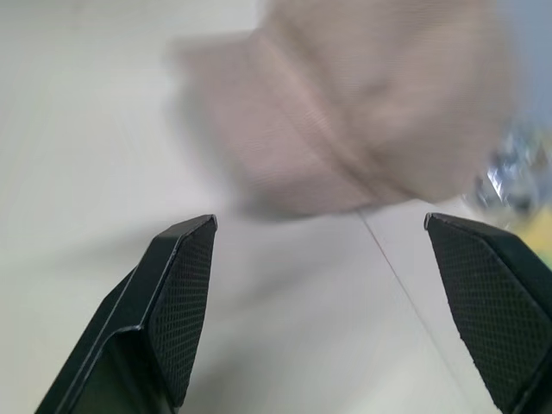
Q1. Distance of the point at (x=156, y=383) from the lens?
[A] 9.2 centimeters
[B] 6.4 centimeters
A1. B

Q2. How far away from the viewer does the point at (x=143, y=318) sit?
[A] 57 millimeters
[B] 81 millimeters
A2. A

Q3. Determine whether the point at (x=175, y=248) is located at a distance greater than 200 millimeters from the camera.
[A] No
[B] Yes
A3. A

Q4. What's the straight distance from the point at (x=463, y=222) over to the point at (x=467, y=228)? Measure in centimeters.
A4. 0.7 centimeters

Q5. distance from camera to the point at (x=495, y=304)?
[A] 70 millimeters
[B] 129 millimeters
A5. A

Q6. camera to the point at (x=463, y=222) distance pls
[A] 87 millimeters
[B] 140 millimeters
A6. A

